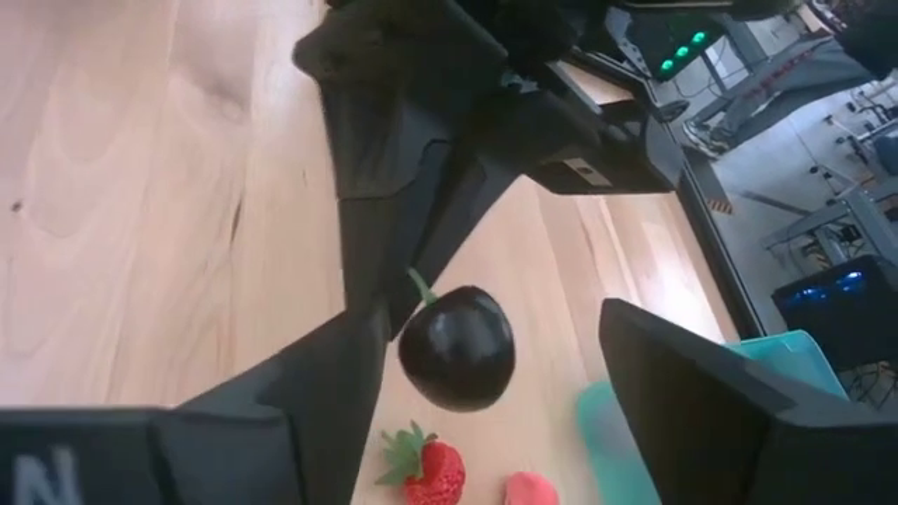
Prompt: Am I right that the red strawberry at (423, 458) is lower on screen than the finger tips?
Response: Yes.

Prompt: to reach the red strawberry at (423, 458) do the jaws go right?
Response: no

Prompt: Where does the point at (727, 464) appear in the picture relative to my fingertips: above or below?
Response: The point at (727, 464) appears below the fingertips in the picture.

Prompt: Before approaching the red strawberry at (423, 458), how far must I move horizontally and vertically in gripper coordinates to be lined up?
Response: It's 0.9 inches left and 4.6 inches down in the gripper's frame.

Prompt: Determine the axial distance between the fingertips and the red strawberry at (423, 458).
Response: Something like 3.0 inches.

